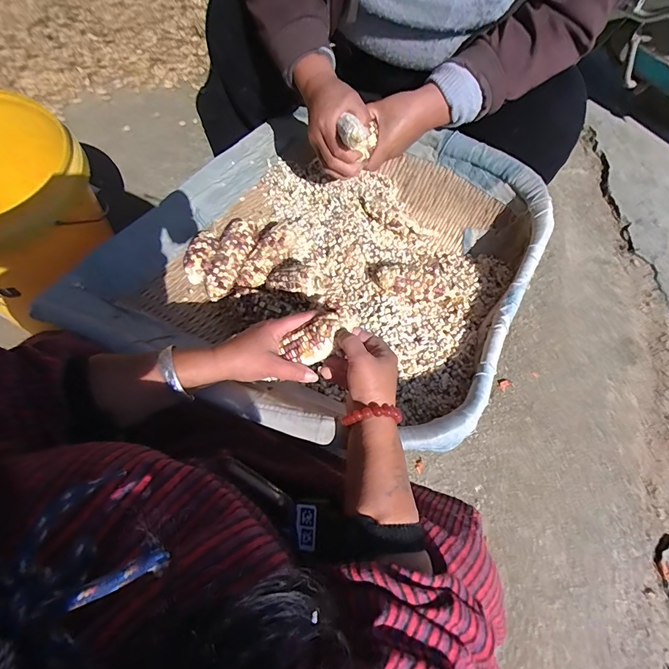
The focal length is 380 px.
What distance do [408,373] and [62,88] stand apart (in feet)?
4.59

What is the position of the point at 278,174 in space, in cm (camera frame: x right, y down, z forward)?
(-11.4, -32.3, 77.5)

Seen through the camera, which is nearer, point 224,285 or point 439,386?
point 439,386

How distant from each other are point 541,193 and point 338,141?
1.048 feet

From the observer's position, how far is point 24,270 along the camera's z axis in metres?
0.63

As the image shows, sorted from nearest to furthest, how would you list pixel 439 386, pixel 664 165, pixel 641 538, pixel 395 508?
pixel 395 508 → pixel 439 386 → pixel 641 538 → pixel 664 165

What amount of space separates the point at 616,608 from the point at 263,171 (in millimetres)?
1123

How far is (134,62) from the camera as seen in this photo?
126.0 centimetres

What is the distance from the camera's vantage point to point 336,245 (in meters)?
0.66

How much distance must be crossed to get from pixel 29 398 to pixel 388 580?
12.63 inches

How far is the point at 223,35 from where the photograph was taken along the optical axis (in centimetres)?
76.8

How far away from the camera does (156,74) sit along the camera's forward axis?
128.6cm

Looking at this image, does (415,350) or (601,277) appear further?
(601,277)

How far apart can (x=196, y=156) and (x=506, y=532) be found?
127.4 cm

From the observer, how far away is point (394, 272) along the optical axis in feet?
1.92

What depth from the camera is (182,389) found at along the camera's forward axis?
1.270ft

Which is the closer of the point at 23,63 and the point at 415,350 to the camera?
the point at 415,350

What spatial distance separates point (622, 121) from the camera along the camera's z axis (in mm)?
1508

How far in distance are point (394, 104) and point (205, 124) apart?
34.13 inches

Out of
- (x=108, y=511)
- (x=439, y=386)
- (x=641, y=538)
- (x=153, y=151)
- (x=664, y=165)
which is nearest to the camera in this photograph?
(x=108, y=511)

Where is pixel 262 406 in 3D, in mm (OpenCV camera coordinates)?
(-80, 80, 429)

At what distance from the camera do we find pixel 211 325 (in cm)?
59.0

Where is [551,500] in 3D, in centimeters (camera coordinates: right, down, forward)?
(48.1, 36.9, 85.2)
